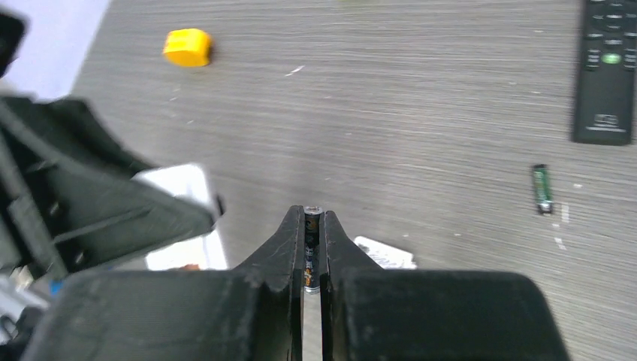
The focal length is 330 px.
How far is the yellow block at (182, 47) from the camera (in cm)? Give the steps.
Actual size ≈ 6.3 cm
Opposite edges: (164, 47), (210, 47)
Size in pixels = 210 − 164 = 46 px
Distance from the camera = focal length × actual size ÷ size in pixels = 330 × 6.3 ÷ 46 = 45.2 cm
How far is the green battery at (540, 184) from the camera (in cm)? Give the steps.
Actual size ≈ 4.1 cm
Opposite edges: (537, 164), (546, 213)
Size in pixels = √((546 − 537)² + (213 − 164)²) = 50 px
Distance from the camera = focal length × actual size ÷ size in pixels = 330 × 4.1 ÷ 50 = 27.1 cm
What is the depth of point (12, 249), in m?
0.163
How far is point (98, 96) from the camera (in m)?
0.527
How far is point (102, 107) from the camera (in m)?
0.516
